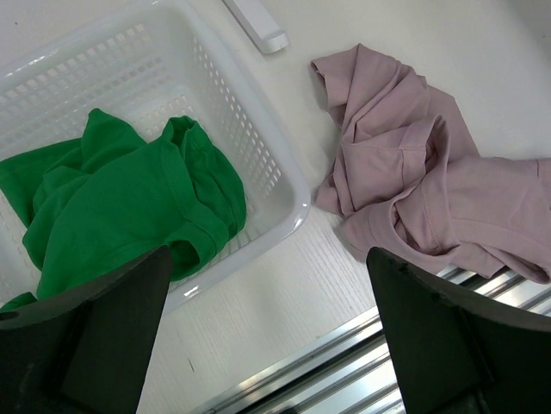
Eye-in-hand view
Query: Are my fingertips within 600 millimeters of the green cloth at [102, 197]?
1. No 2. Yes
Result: 2
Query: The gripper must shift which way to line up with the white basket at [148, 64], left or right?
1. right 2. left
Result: 2
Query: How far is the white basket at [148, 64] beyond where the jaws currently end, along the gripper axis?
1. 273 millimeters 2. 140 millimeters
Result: 1
